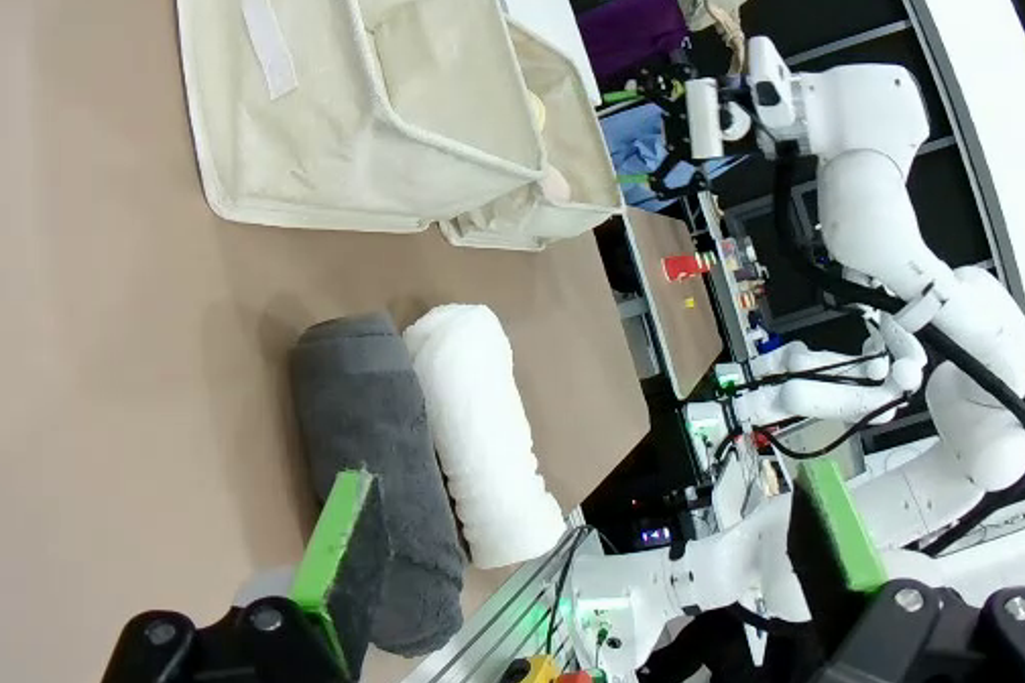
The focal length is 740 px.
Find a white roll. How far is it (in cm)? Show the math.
Location: (509, 513)
Edges: (444, 305), (523, 560)
Apparent size = √((523 - 444)² + (560 - 305)²) = 267 px
Real size ≈ 20.7 cm
Depth = focal length × real size / apparent size = 740 × 20.7 / 267 = 57.4 cm
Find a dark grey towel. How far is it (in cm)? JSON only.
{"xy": [360, 405], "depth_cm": 40.6}
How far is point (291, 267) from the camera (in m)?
0.474
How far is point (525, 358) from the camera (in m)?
0.814
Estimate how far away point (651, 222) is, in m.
2.327
